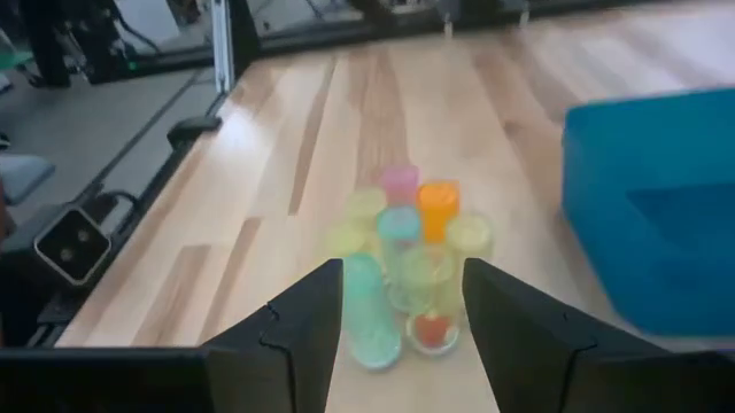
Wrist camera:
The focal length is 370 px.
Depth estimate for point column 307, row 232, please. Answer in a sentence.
Looking through the camera, point column 307, row 232 is about 27.4 centimetres away.

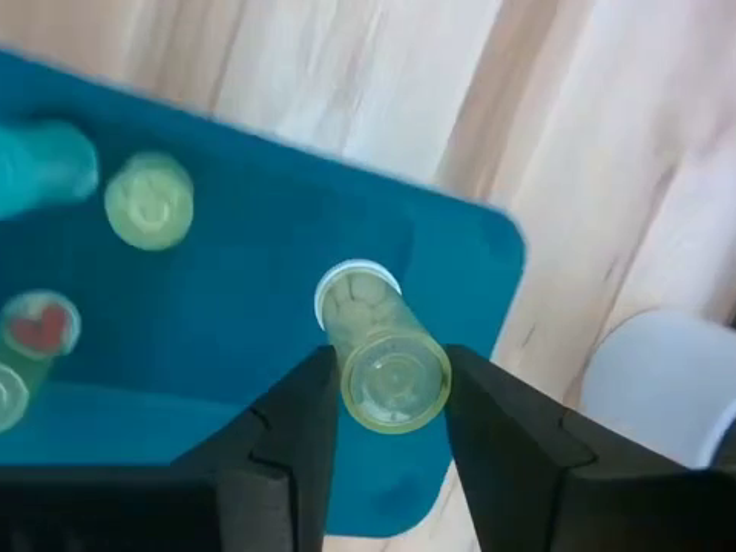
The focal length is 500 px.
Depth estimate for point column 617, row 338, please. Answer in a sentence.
Looking through the camera, point column 617, row 338 is about 28.3 centimetres away.

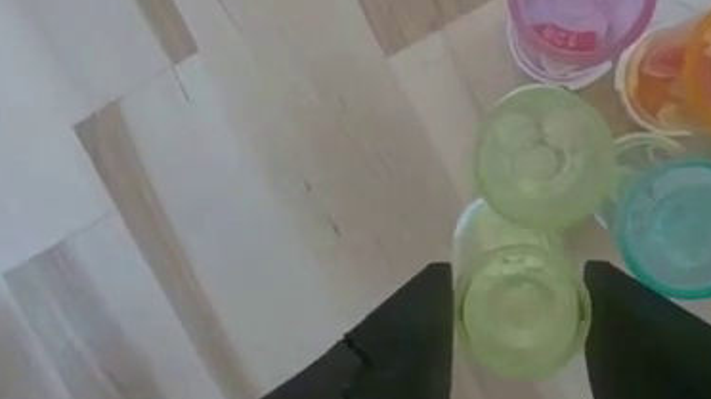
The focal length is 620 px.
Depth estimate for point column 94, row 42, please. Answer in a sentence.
Looking through the camera, point column 94, row 42 is about 17.9 centimetres away.

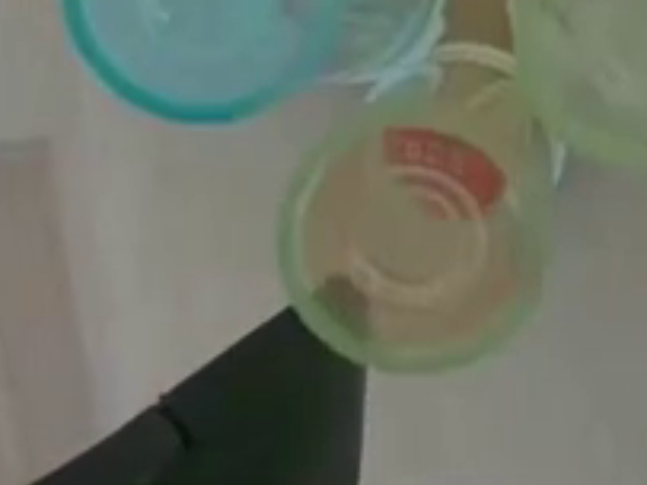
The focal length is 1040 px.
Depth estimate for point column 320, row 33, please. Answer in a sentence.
Looking through the camera, point column 320, row 33 is about 7.9 centimetres away.

